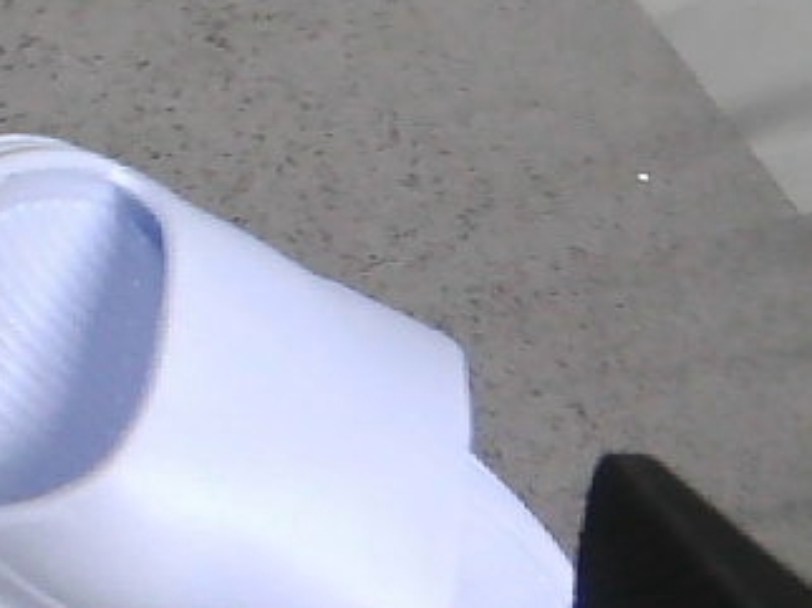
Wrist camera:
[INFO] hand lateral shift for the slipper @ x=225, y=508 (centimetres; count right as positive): -0.7
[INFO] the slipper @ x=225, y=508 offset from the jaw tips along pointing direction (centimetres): 9.2
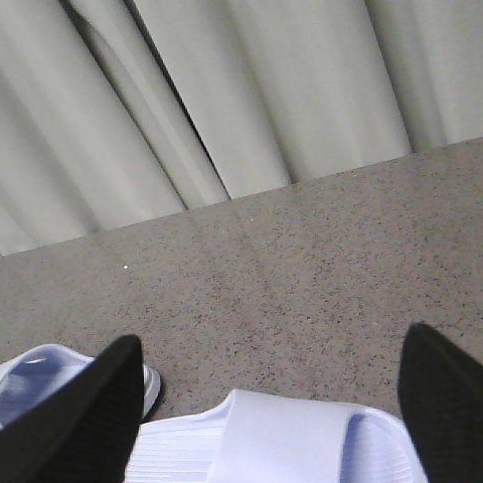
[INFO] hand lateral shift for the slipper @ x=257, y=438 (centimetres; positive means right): -0.8
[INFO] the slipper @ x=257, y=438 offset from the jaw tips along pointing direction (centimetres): 13.7
